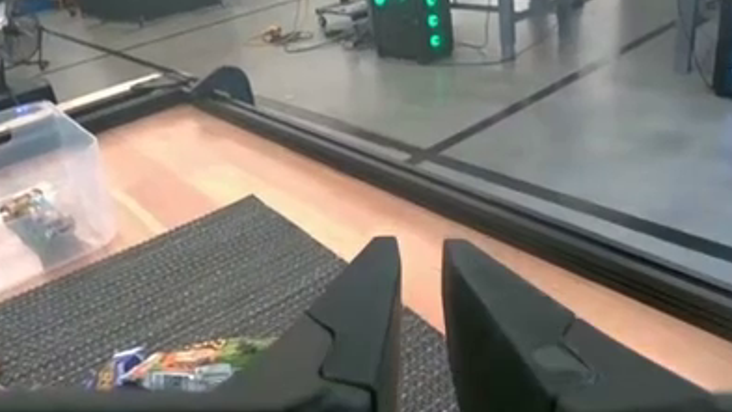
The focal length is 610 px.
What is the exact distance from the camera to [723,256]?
162.0 centimetres

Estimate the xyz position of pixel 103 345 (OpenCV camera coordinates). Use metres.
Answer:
(-0.157, 0.083, 0.364)

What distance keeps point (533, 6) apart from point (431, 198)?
3.658 meters

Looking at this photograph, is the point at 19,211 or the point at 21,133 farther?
the point at 21,133

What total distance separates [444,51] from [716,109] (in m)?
1.472

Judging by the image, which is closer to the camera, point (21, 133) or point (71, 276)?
point (71, 276)

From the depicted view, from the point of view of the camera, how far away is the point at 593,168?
2.169 meters

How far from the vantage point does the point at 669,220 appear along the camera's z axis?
5.976ft

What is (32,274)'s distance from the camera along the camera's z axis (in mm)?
447

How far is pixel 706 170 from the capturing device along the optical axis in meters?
2.041

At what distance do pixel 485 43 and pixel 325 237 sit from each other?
10.910 feet

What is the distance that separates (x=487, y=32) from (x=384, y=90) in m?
0.875

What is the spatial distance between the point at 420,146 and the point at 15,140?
6.397ft

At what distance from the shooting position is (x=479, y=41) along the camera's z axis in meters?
3.547

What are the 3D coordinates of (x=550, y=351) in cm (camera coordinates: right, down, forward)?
(2.0, 1.6, 6.6)

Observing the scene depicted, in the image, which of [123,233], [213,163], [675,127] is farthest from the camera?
[675,127]

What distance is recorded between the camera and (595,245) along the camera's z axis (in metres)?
0.362

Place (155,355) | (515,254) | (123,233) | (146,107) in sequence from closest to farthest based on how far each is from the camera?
(155,355)
(515,254)
(123,233)
(146,107)

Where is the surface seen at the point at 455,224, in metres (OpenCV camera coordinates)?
(0.063, 0.012, 0.424)

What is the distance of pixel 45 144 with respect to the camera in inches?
23.76

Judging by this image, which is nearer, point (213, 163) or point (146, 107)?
point (213, 163)

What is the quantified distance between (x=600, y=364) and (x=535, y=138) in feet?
8.174

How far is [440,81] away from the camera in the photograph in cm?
312.5
